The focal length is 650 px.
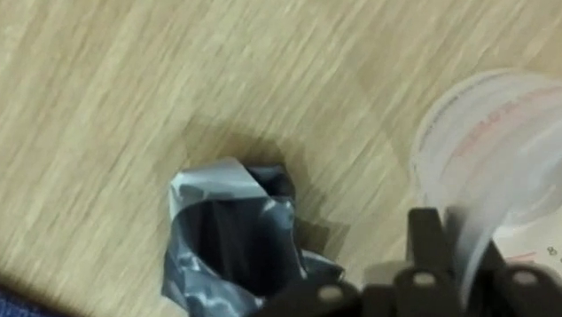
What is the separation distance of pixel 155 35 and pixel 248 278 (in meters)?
0.09

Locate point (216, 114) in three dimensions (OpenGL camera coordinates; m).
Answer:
(-0.024, 0.016, -0.245)

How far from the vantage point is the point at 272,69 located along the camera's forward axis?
0.783ft

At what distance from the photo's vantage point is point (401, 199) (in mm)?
250

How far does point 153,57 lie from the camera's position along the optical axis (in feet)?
0.79

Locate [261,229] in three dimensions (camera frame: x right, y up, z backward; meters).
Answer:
(-0.007, -0.026, -0.238)

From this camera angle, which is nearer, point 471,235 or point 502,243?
point 471,235

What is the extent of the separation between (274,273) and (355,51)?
0.281 feet

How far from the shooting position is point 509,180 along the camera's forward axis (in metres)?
0.14

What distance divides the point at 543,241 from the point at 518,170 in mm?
102

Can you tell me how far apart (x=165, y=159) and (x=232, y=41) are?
2.07 inches

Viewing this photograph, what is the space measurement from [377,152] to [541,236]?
0.07 m

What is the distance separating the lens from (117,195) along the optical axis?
258 millimetres

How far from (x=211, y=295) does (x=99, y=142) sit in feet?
0.24

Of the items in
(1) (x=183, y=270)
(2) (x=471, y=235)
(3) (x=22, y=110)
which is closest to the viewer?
(2) (x=471, y=235)

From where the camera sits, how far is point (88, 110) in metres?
0.25

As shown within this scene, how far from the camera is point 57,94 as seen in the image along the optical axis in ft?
0.81

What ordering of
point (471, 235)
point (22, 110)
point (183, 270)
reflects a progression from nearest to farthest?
1. point (471, 235)
2. point (183, 270)
3. point (22, 110)

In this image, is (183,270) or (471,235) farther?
(183,270)

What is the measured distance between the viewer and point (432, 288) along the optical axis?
12.2 cm

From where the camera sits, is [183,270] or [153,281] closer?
[183,270]

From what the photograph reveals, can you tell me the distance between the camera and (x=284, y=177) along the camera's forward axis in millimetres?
242

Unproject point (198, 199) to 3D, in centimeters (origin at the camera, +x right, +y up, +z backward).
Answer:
(-3.0, -1.5, -23.8)
